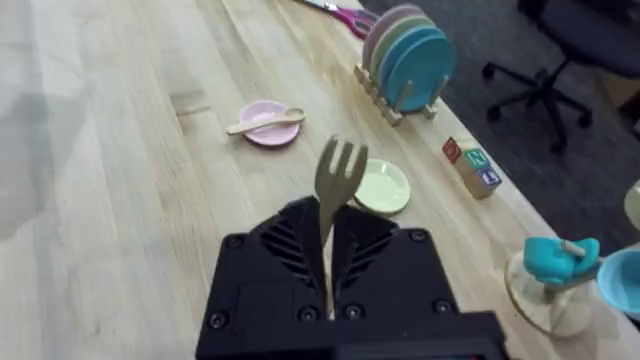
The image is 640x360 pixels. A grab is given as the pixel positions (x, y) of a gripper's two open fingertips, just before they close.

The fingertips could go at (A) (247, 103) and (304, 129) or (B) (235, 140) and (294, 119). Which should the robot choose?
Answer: A

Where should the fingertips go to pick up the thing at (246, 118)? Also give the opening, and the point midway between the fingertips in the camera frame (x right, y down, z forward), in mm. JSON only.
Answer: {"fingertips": [[235, 122], [303, 132]], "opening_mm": 90, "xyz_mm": [-73, -62, 486]}

